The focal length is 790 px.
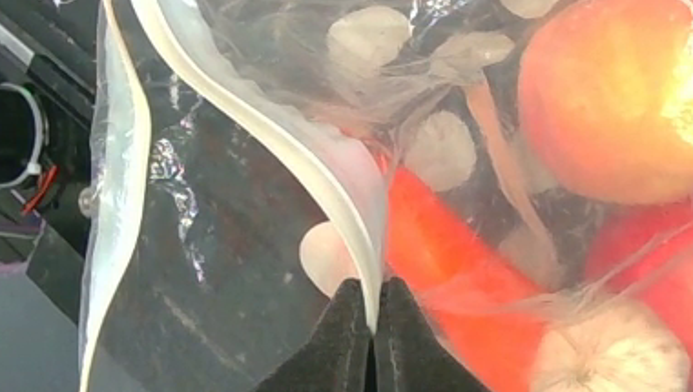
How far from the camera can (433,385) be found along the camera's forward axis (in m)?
0.093

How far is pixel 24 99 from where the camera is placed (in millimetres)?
491

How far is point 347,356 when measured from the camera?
10.3 centimetres

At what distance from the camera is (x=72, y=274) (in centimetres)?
50.5

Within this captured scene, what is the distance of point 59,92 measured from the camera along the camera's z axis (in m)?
0.506

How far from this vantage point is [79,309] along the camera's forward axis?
1.566 feet

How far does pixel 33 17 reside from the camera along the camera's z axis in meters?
0.520
